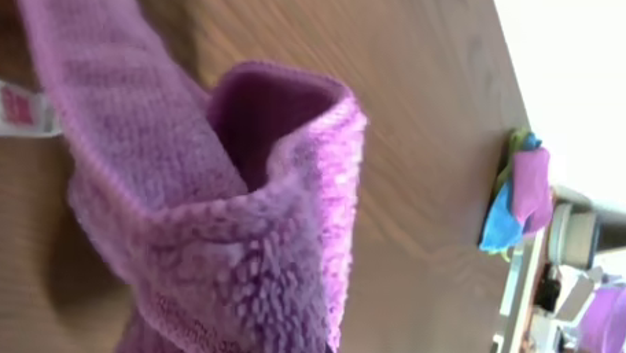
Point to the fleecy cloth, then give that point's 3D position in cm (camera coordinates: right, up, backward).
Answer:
[212, 231], at (-1.8, -1.0, -7.7)

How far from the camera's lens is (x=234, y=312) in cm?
7.6

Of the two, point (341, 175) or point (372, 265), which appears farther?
point (372, 265)

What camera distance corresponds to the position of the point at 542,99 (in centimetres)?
84.0

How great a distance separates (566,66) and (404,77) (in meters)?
0.47

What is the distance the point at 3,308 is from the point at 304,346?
0.461 feet

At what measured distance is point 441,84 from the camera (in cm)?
48.1

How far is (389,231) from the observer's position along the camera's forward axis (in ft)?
1.41

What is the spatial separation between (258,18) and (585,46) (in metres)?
0.62

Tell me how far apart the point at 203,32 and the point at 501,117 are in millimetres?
601

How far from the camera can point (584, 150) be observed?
1.00 m

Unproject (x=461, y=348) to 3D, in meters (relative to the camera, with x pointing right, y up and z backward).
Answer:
(0.247, -0.287, -0.743)

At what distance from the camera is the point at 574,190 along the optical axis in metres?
1.23

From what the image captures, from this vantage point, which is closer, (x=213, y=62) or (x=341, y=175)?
(x=341, y=175)

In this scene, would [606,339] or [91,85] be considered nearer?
[91,85]

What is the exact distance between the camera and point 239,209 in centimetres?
7.8

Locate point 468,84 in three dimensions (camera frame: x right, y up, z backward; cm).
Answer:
(18.6, 11.0, -55.7)

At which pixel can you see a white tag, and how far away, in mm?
(11, 107), 151 mm

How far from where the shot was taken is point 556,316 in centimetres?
127.7
